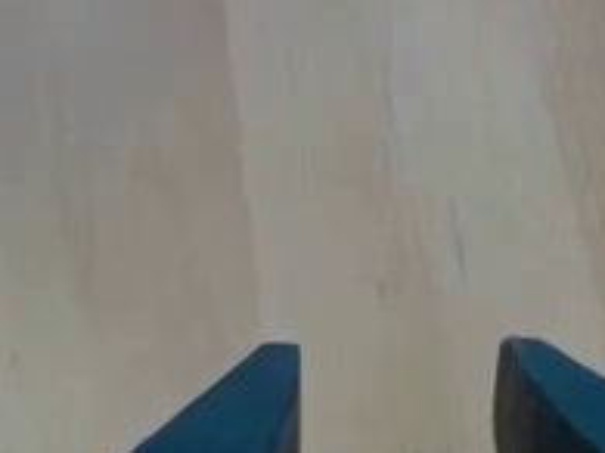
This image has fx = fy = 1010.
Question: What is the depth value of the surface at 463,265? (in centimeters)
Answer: 28.9

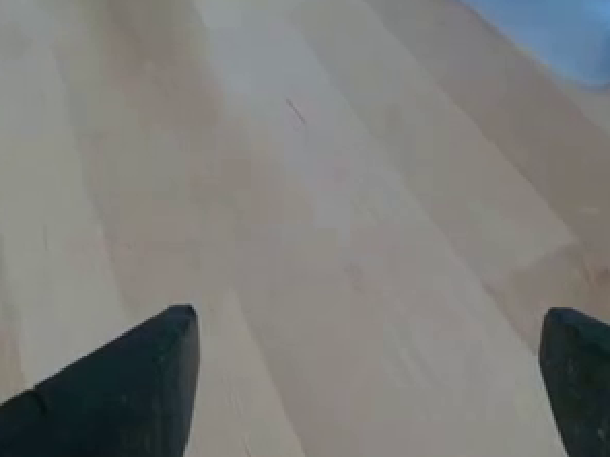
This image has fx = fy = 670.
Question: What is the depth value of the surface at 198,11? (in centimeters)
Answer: 43.1

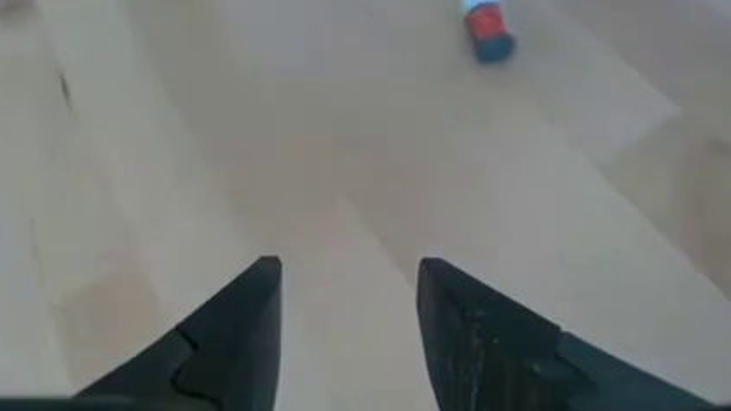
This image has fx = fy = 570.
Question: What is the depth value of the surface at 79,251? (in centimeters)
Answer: 25.1

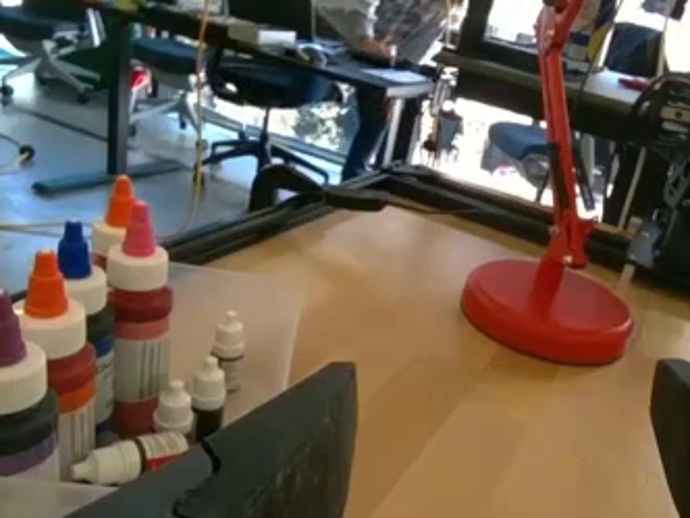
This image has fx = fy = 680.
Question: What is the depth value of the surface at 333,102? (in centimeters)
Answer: 286.8

